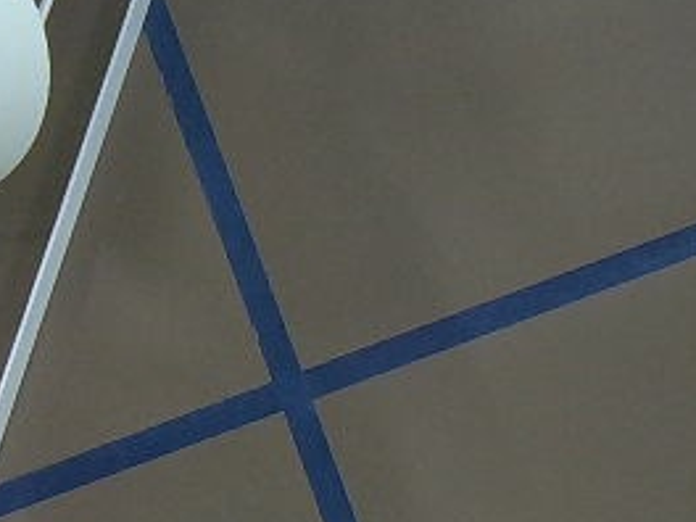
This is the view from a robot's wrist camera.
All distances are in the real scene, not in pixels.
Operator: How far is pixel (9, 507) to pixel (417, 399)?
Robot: 13.5 cm
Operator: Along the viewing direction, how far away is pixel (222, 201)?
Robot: 40.6 cm
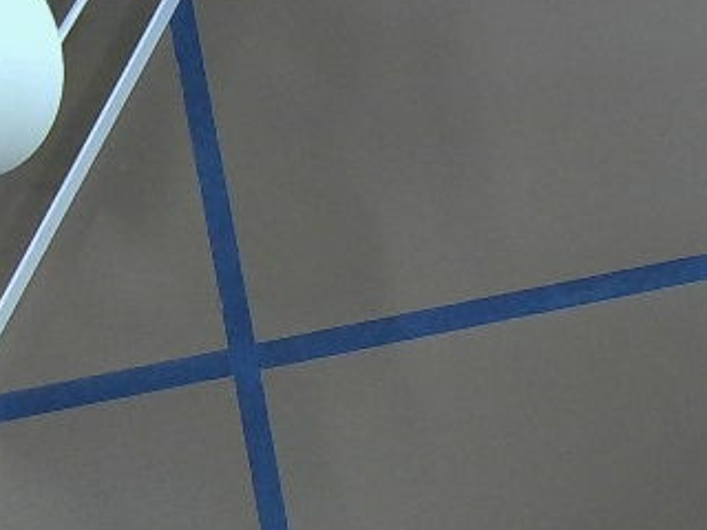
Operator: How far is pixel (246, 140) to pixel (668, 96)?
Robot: 16.6 cm
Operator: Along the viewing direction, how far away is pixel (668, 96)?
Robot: 39.1 cm
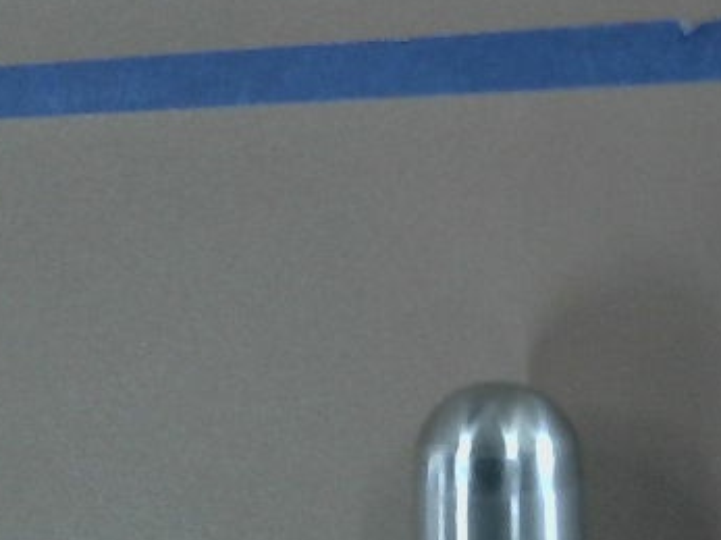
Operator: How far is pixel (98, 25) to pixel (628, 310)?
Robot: 10.7 cm
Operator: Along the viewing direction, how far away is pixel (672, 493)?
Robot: 15.1 cm
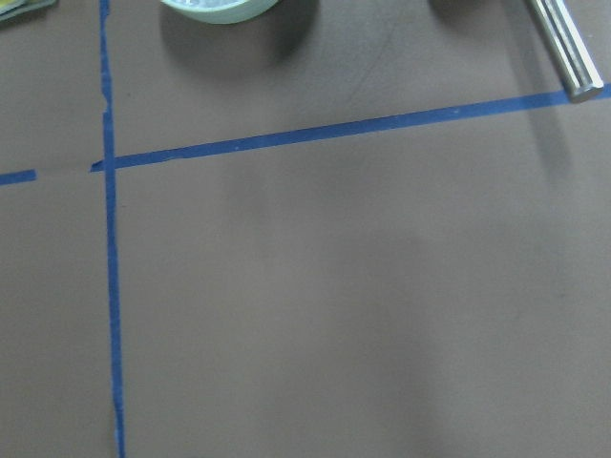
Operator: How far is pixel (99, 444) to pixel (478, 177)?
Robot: 36.6 cm
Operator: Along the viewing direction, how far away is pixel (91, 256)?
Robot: 37.3 cm
